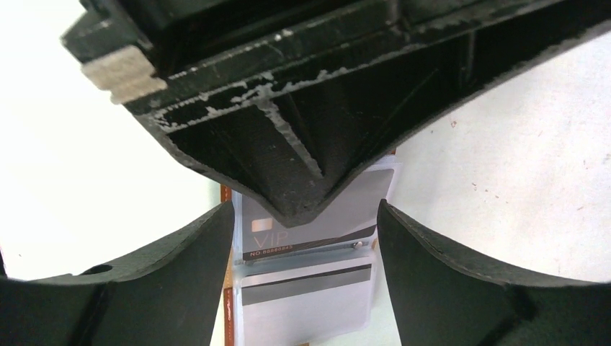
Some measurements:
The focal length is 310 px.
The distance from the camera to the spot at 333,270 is 7.7 in.
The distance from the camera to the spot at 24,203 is 5.5 in.
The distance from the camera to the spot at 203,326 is 4.1 in.
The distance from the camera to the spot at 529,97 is 8.6 in.
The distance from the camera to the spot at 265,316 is 7.4 in.
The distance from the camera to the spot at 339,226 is 7.4 in.
